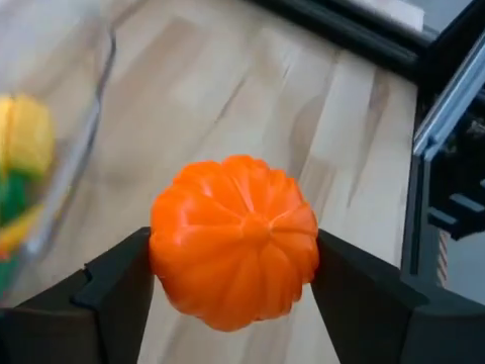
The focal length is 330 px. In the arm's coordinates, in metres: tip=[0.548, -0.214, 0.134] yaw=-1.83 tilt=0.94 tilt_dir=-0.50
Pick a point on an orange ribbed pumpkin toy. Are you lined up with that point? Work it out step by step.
Orange ribbed pumpkin toy: at (233, 241)
Spot straight below the gripper: (230, 242)
Offset right in the picture ≈ -0.010 m
Offset up in the picture ≈ -0.011 m
Picture right, in the arm's axes = (cos(yaw), sin(yaw)) = (cos(-1.83), sin(-1.83)) = (-0.256, -0.967)
Picture up, in the arm's axes = (-sin(yaw), cos(yaw)) = (0.967, -0.256)
Move = offset right × picture right + offset up × picture up = -0.010 × (-0.256, -0.967) + (-0.011) × (0.967, -0.256) = (-0.008, 0.012) m
New position = tip + move = (0.548, -0.214) + (-0.008, 0.012) = (0.540, -0.202) m
Distance to move = √((-0.008)² + 0.012²) = 0.014 m
Lined up (within 0.02 m)? 0.014 < 0.02, so yes
